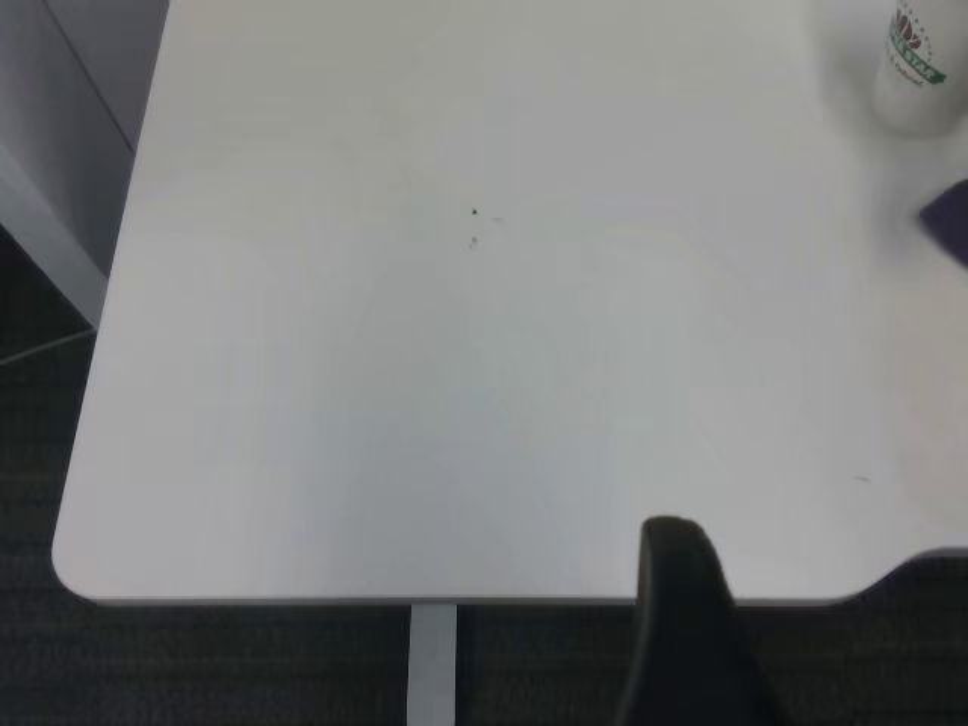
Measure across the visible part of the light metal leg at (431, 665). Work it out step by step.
Real size ≈ 6.2 cm
Endpoints: (409, 665), (454, 666)
Size in the image = √((454 - 409)² + (666 - 665)²) = 45 px
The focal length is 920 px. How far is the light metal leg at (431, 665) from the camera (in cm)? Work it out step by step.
Distance from the camera = focal length × real size / size in the image = 920 × 6.2 / 45 = 126.8 cm
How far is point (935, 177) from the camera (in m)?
0.575
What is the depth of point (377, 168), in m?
0.601
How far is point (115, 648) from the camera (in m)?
1.324
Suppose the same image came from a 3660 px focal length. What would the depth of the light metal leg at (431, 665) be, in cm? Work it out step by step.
Distance from the camera = focal length × real size / size in the image = 3660 × 6.2 / 45 = 504.3 cm
